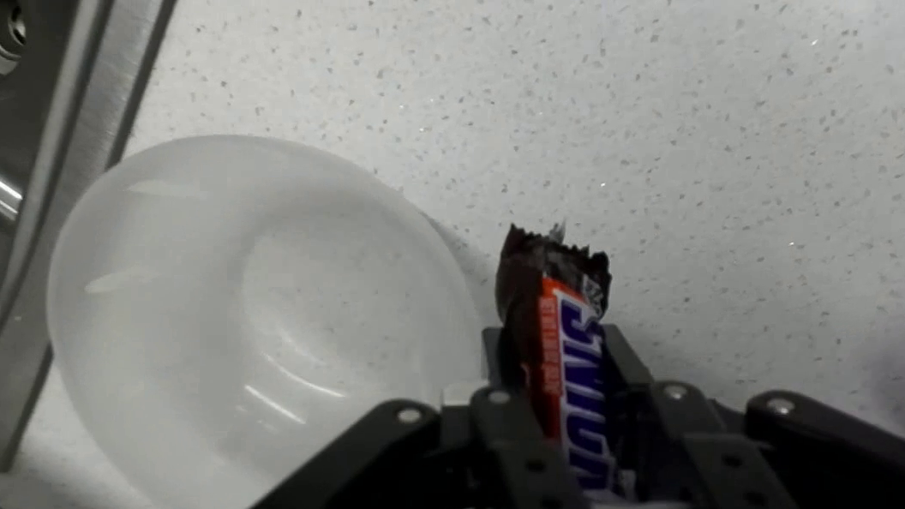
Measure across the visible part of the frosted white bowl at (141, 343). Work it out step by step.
Physical size ≈ 19.8 cm
Edge pixels: (71, 407), (410, 204)
Apparent size = sqrt((410 - 71)^2 + (407 - 204)^2) = 395 px
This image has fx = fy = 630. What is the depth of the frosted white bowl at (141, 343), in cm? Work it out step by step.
Depth = focal length * physical size / apparent size = 630 * 19.8 / 395 = 31.6 cm
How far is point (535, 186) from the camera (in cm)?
30.1
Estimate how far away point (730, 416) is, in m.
0.13
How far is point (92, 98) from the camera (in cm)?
33.0
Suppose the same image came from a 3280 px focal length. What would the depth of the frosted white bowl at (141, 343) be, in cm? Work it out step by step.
Depth = focal length * physical size / apparent size = 3280 * 19.8 / 395 = 164.4 cm
